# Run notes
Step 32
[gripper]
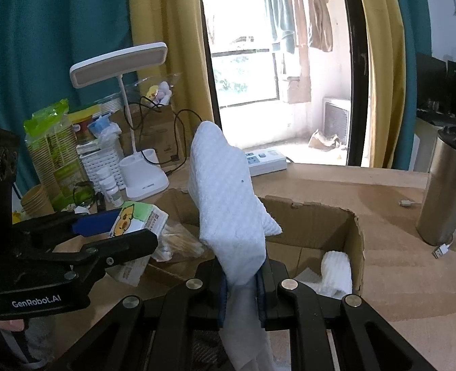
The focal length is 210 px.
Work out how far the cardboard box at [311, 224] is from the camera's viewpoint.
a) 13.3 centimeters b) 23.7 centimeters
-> b
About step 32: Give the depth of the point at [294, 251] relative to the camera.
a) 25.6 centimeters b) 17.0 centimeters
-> a
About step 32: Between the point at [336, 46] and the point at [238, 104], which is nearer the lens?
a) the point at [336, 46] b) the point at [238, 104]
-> a
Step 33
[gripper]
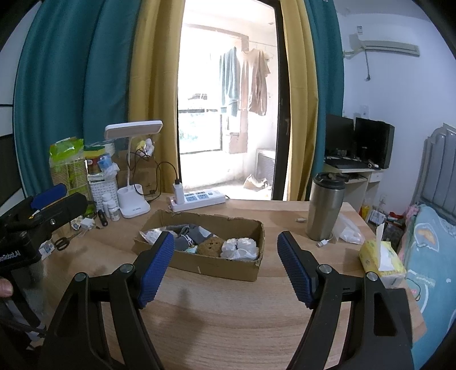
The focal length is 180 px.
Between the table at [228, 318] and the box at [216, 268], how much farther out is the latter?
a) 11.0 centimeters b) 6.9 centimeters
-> b
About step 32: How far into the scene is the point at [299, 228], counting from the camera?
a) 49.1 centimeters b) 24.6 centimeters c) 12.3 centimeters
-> b
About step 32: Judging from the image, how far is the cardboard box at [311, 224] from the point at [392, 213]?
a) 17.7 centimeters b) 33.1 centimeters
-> a
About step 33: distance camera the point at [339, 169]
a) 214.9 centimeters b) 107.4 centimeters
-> b
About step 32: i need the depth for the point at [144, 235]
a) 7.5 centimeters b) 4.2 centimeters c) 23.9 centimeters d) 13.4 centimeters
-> d
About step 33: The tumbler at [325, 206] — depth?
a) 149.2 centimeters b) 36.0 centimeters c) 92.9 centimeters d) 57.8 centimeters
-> b
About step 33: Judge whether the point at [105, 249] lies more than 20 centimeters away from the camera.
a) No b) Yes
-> b
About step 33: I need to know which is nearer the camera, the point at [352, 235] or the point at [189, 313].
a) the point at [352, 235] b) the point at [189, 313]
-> b
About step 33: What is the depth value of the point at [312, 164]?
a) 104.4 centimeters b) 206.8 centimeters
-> a
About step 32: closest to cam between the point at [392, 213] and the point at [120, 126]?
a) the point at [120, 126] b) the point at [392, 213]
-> b
